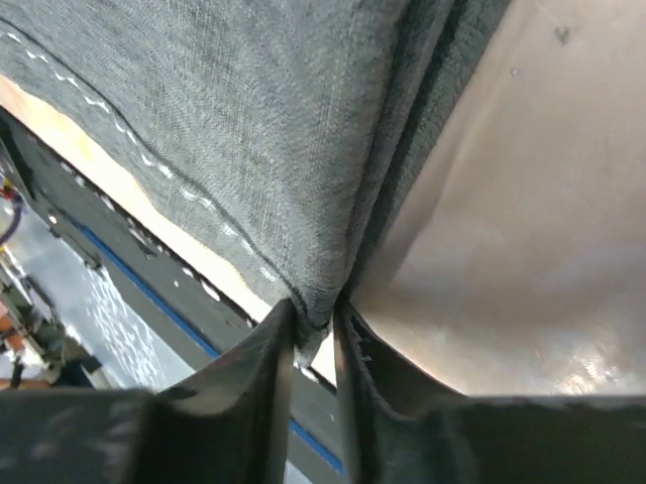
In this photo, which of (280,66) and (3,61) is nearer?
(280,66)

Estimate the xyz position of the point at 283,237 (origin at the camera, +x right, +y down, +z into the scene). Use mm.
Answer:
(-13, -1, 139)

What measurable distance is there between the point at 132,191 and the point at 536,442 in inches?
9.09

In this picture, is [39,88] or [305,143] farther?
[39,88]

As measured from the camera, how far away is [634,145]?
0.068 metres

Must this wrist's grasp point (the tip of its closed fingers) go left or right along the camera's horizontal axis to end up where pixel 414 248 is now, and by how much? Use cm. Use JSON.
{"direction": "right", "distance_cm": 2.6}

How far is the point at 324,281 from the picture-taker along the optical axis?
0.130 metres

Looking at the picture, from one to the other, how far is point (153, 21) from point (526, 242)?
12.0cm

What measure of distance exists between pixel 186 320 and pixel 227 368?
20.9 centimetres

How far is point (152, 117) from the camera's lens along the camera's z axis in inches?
6.43

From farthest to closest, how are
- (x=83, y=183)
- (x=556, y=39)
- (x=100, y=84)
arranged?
1. (x=83, y=183)
2. (x=100, y=84)
3. (x=556, y=39)

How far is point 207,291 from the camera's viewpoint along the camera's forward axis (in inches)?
9.02

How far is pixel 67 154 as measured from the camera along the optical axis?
27.1 centimetres

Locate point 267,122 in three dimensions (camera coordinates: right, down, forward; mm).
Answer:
(-15, -32, 117)

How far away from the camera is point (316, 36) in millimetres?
88

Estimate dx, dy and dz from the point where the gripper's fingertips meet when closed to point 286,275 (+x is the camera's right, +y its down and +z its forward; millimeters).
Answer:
(-10, -10, 0)

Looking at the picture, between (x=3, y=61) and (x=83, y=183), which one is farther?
(x=83, y=183)

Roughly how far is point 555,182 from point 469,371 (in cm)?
6.6

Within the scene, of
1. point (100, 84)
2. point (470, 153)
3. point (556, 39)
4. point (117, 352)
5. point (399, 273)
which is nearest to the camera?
point (556, 39)

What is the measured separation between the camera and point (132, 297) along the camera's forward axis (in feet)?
1.072

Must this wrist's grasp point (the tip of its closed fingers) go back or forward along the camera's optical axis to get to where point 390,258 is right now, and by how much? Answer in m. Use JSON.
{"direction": "back", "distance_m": 0.028}

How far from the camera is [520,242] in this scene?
3.58 inches

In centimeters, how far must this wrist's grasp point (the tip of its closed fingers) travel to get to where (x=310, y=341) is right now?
1.5

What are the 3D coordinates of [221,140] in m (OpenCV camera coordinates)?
(-0.032, -0.032, 0.139)

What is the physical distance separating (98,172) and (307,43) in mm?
203

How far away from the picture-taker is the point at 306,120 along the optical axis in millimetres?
103

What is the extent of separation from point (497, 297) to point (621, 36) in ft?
0.196
